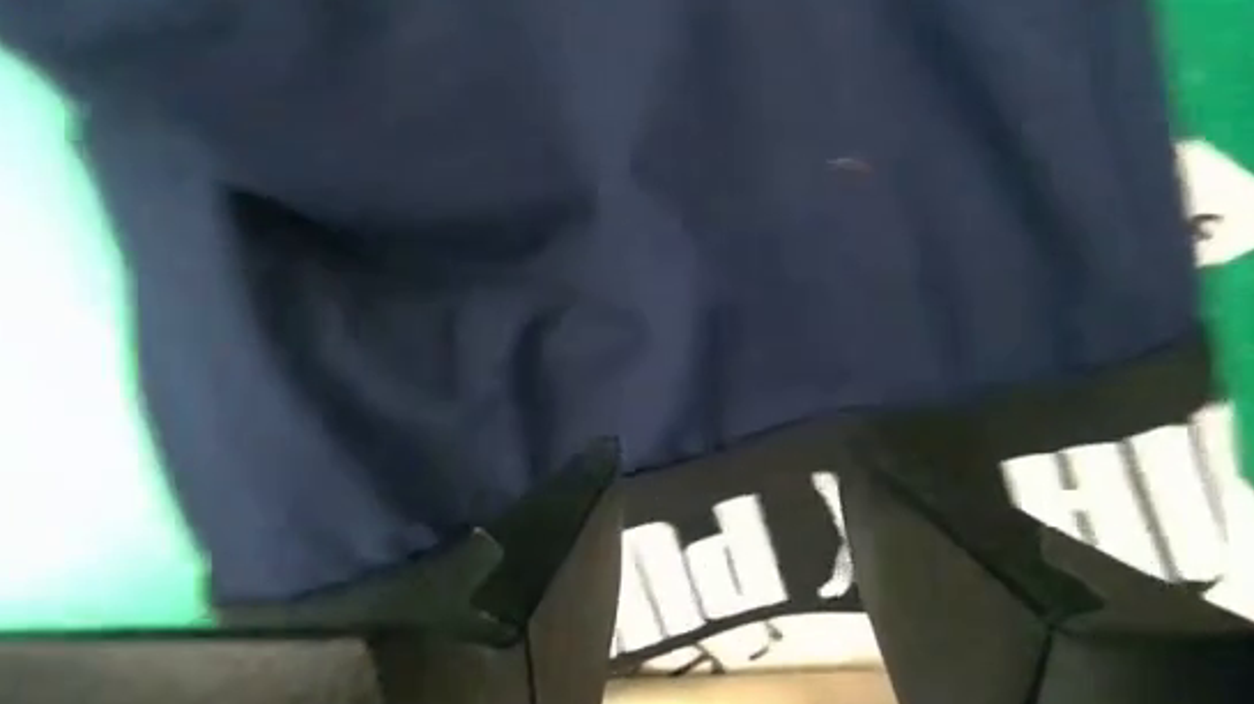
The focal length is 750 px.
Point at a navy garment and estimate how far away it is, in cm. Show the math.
Position in the image: (682, 192)
Opposite edges: (132, 269), (1193, 269)
Apparent size = 1193 - 132 = 1061 px
Actual size ≈ 20.2 cm
Depth = focal length * actual size / apparent size = 750 * 20.2 / 1061 = 14.3 cm
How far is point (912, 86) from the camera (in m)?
0.135
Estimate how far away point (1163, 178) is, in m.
0.139
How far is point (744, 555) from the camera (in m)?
0.157
